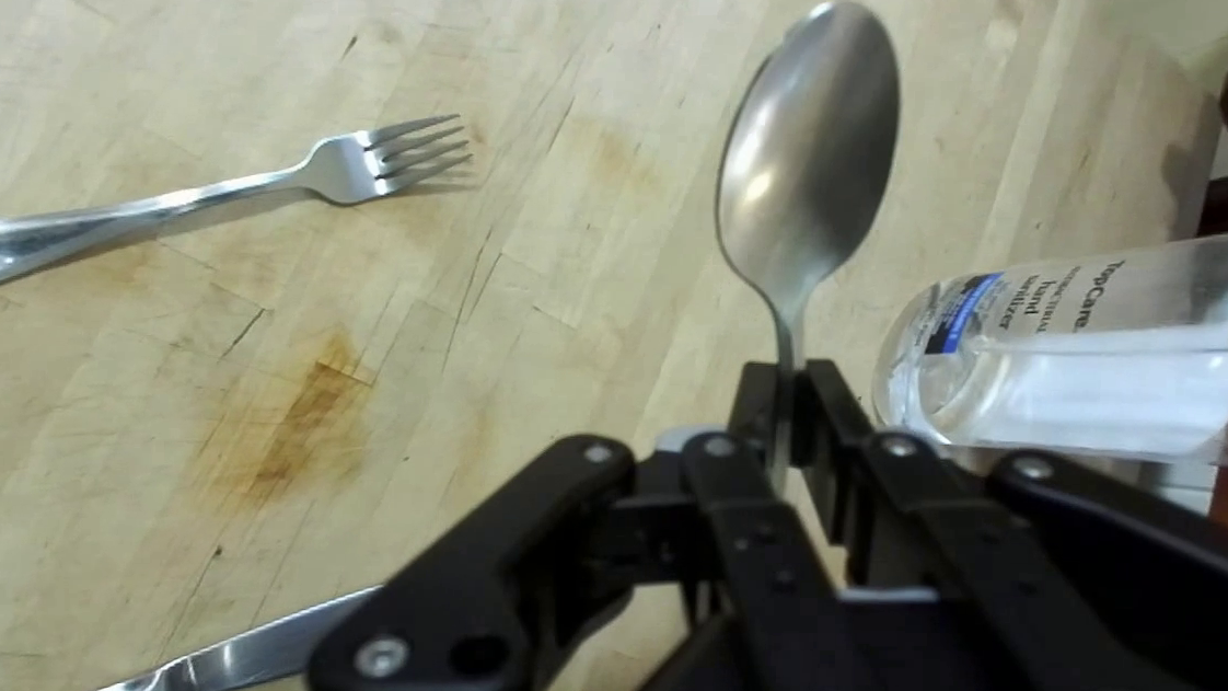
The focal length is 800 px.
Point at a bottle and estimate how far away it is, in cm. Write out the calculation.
Position in the image: (1119, 371)
Endpoints: (1099, 255), (1099, 457)
Span in pixels = 457 - 255 = 202 px
Actual span ≈ 8.6 cm
Distance from the camera = focal length * actual span / span in pixels = 800 * 8.6 / 202 = 34.1 cm
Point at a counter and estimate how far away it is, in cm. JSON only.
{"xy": [536, 30], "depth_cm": 36.3}
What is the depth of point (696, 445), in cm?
12.7
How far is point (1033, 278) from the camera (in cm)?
37.4
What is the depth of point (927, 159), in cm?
46.4
